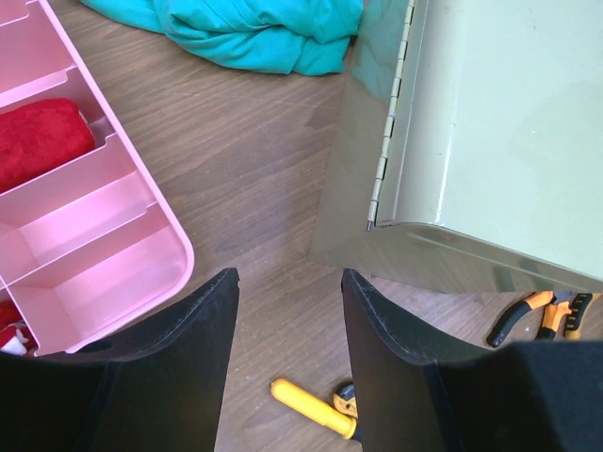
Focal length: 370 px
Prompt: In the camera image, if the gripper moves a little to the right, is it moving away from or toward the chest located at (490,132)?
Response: toward

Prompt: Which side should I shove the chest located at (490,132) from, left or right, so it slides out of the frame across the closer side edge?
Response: left

